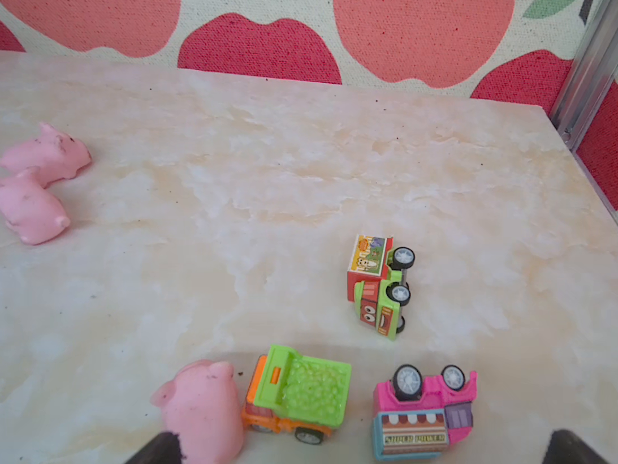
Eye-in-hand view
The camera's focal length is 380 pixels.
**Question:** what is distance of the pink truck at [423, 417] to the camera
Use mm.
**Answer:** approximately 156 millimeters

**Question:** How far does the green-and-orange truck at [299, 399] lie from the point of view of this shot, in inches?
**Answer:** approximately 6.4 inches

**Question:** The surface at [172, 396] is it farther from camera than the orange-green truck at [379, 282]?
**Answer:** no

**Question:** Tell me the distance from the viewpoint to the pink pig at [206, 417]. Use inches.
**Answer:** approximately 6.4 inches

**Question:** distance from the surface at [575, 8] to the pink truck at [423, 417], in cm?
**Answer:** approximately 42.6 centimeters

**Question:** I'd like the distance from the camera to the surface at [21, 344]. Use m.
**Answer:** approximately 0.214 meters

